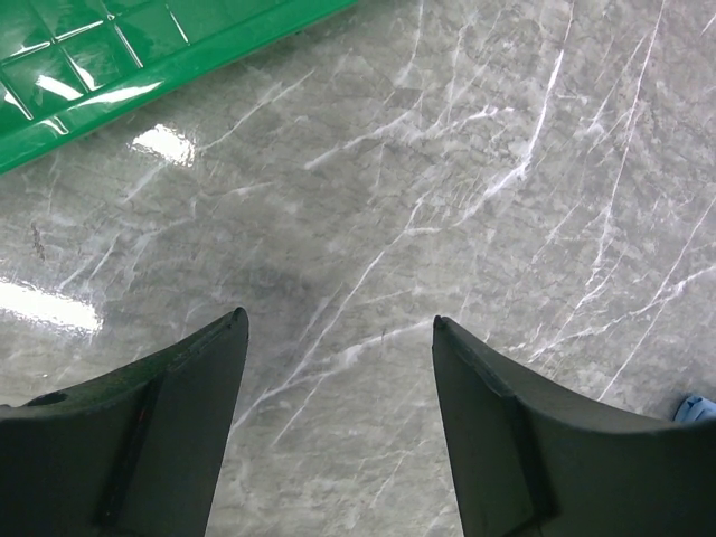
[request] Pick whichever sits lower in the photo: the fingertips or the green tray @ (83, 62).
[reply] The fingertips.
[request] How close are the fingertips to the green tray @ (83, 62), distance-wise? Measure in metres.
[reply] 0.185 m.
